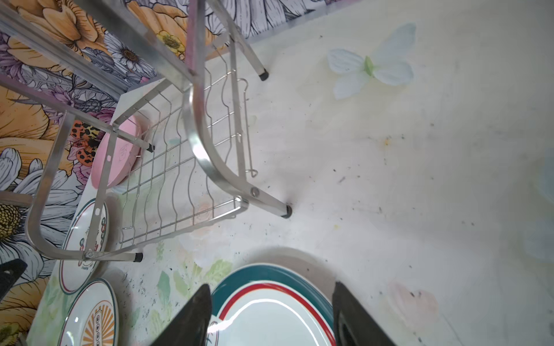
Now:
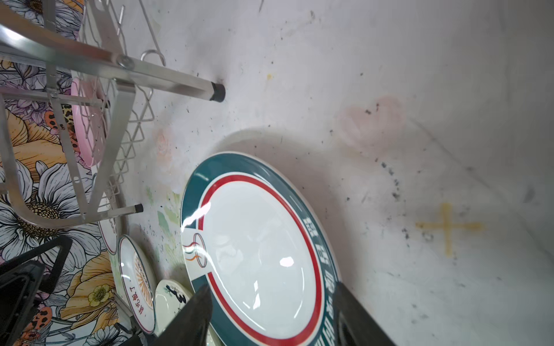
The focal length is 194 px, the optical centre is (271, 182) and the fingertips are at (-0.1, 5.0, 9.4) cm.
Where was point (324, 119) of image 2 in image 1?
[376, 281]
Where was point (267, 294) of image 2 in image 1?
out of view
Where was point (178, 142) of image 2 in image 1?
[224, 223]
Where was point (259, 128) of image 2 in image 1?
[316, 257]
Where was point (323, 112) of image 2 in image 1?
[376, 275]
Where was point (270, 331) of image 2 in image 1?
out of view
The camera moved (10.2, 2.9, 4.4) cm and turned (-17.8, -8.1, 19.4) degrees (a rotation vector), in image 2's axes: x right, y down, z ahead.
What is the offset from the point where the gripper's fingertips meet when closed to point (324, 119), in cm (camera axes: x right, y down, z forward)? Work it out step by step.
In image 1: (376, 281)
Lens distortion: small
Without the rotation = (376, 281) rotated by (17.8, 8.1, -19.4) degrees = (423, 176)
Parallax in x = 423 − 324 = 99 px
Pixels from centre = 423 − 271 = 152 px
Depth = (focal length × move right − pixels from centre × move ahead) ÷ parallax = (194 × 10.2 − 152 × 4.4) ÷ 99 = (1978.8 − 668.8) ÷ 99 = 1310 ÷ 99 = 13.2 cm
Right of the camera ≈ 3.6 cm
Down from the camera ≈ -4.1 cm
Offset = (right, down, depth) − fingertips = (3.6, -4.1, 13.2) − (-0.1, 5.0, 9.4) = (3.7, -9.1, 3.8) cm
If I closed now, would that point be between the fingertips? no
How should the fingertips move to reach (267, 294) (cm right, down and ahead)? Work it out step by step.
In image 1: out of view, so can't triangulate
Depth ≈ 18.5 cm
Right of the camera ≈ -0.4 cm
Down from the camera ≈ 9.9 cm
Offset = (right, down, depth) − fingertips = (-0.4, 9.9, 18.5) − (-0.1, 5.0, 9.4) = (-0.3, 4.9, 9.1) cm
If I closed now, would that point be between the fingertips? no
